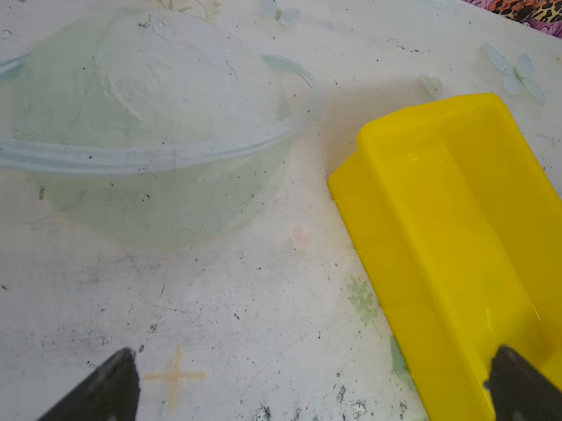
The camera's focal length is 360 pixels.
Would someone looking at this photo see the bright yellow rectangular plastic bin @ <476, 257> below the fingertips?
no

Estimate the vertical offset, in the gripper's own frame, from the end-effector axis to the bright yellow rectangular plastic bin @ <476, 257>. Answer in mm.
141 millimetres down

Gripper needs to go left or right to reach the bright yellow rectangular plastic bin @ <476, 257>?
right

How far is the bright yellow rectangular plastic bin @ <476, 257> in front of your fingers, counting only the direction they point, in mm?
around 213 millimetres

